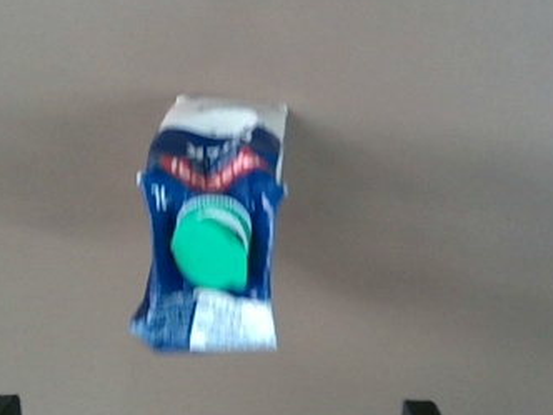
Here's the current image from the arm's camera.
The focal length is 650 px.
0.1 metres — is the milk closer than that to the camera? Reply YES or NO.

NO.

How far does pixel (140, 294) lie from the point of view of this shot? In metres, please. Leave out the unit.

0.47

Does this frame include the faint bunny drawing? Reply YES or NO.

NO.

Kindly provide the distance between pixel (477, 92) and pixel (224, 35). In metres, please. Leave out the unit.

0.17

